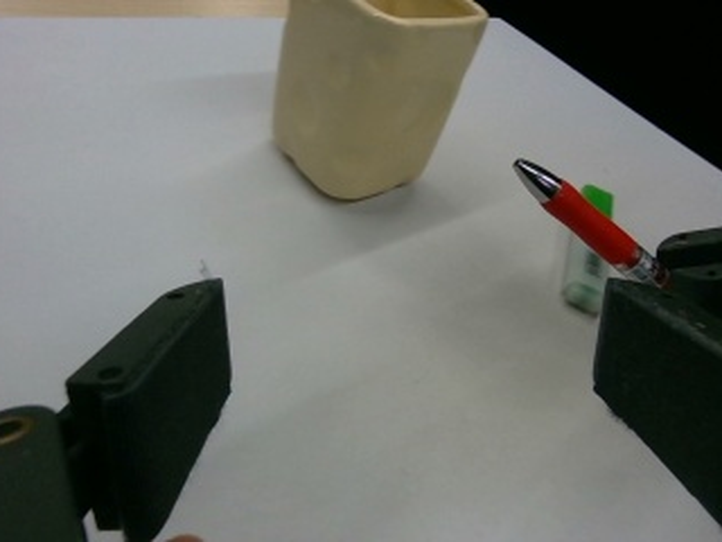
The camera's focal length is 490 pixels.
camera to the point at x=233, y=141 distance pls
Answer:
Approx. 312 mm.
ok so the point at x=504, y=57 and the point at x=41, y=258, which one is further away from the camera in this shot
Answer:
The point at x=504, y=57.
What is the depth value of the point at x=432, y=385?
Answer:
Approx. 227 mm.
